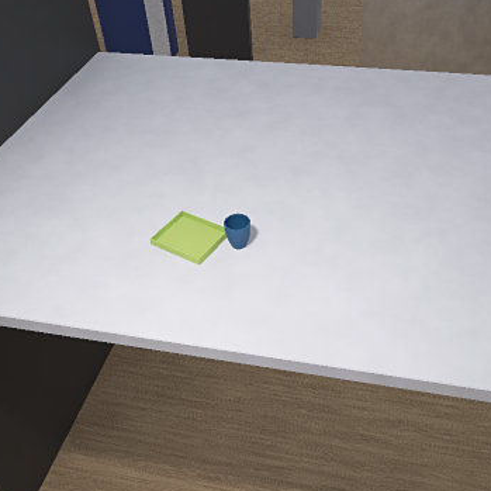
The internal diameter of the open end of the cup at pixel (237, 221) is 4.0 cm.
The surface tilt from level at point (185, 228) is 0°.
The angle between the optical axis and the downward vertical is 48°.
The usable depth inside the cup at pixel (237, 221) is 4.8 cm.
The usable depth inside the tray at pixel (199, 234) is 1.2 cm.
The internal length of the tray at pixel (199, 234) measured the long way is 10.4 cm.
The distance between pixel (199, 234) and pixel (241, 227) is 8.2 cm.
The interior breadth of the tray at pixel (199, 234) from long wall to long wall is 8.7 cm.
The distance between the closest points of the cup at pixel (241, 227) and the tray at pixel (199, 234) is 1.0 cm.
